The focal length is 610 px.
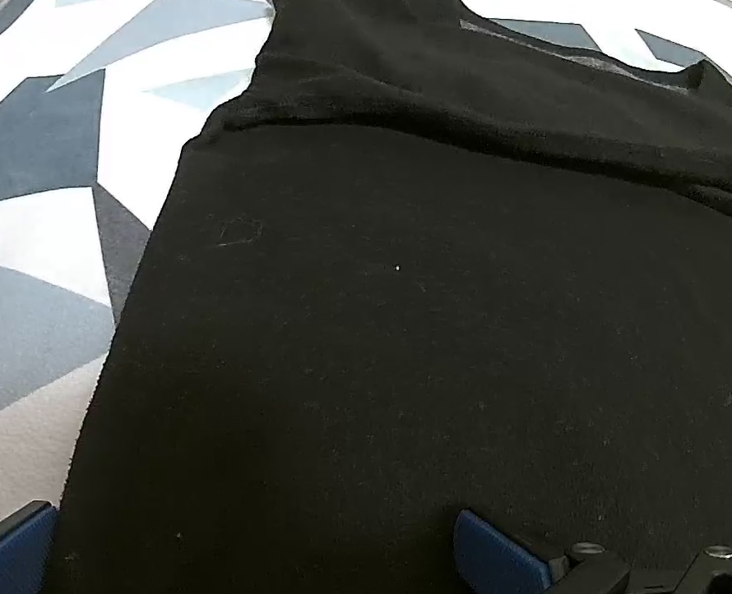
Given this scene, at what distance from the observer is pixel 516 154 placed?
272 millimetres

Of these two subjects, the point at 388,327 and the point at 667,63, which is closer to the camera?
the point at 388,327

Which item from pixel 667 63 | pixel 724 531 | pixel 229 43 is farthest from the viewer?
pixel 667 63

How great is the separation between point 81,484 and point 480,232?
0.166 meters

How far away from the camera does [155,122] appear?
0.279m

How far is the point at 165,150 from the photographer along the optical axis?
0.261 metres

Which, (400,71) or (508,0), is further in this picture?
(508,0)

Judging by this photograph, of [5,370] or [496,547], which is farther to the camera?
[5,370]

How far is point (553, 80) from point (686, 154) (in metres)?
0.088

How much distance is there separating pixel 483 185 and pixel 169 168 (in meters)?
0.133

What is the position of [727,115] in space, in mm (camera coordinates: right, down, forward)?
(241, -123, 342)

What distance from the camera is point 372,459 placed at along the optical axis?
162 millimetres

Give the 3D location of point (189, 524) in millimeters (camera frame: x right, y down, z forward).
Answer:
(-43, 57, 142)

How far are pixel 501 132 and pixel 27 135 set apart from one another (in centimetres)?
23.0

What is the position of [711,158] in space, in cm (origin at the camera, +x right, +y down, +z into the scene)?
(18.4, -7.6, 28.3)

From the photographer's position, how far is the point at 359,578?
13.9 centimetres

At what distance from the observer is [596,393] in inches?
7.51

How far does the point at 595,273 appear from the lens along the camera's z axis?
23.0cm

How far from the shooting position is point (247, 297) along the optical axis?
0.633 ft

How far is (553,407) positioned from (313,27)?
228 mm

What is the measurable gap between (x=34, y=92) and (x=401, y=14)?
0.739 ft

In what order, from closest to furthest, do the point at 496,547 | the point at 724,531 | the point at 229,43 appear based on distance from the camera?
1. the point at 496,547
2. the point at 724,531
3. the point at 229,43

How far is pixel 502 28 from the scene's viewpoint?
409 millimetres
